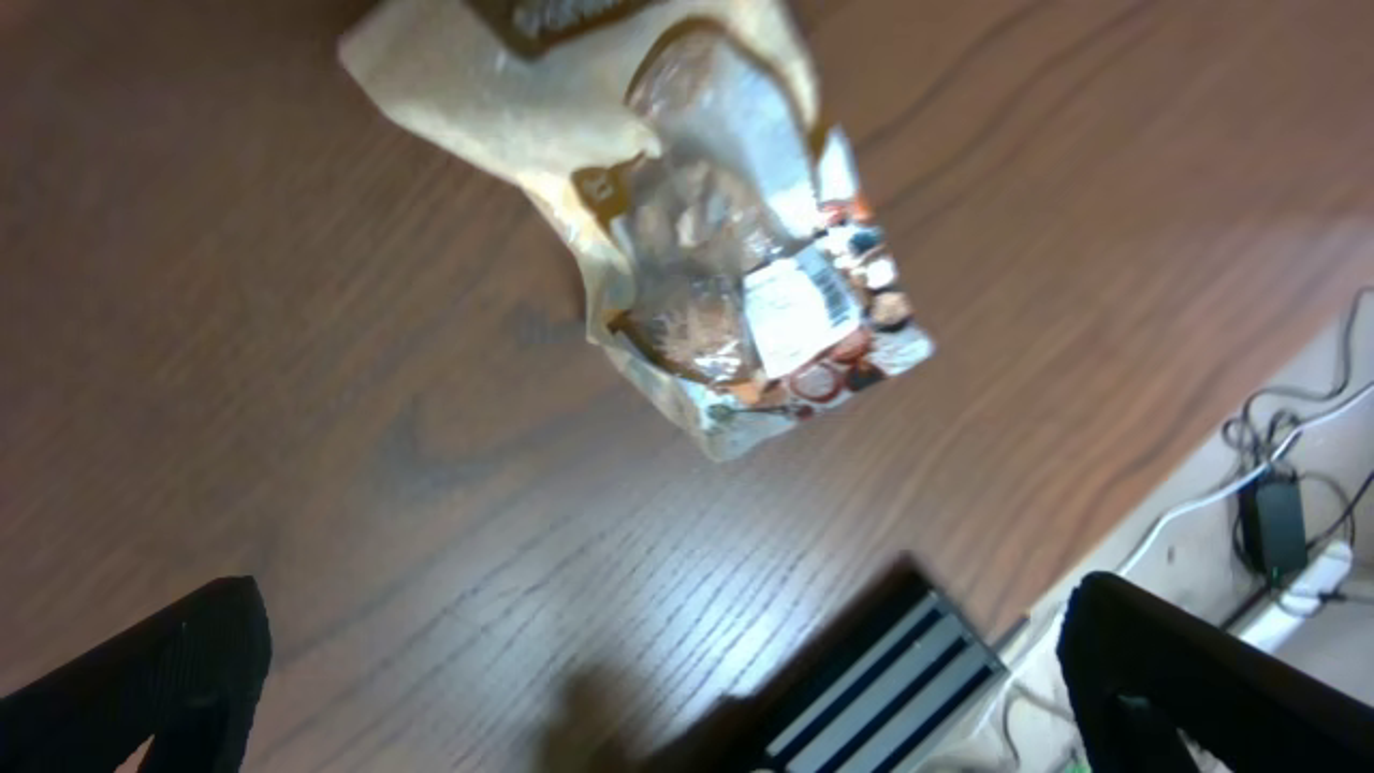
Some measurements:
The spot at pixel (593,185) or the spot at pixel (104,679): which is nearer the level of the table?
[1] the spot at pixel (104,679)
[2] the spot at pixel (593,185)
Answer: [2]
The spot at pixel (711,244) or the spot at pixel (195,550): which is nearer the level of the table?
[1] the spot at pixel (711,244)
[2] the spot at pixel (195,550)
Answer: [2]
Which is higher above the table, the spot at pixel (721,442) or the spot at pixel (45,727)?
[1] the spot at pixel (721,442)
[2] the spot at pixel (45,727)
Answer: [2]
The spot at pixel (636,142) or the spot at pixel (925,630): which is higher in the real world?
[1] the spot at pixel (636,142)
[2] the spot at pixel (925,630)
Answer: [1]
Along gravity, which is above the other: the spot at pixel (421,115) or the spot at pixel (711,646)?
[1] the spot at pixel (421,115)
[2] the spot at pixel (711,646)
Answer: [1]
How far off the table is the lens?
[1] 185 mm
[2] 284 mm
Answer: [2]
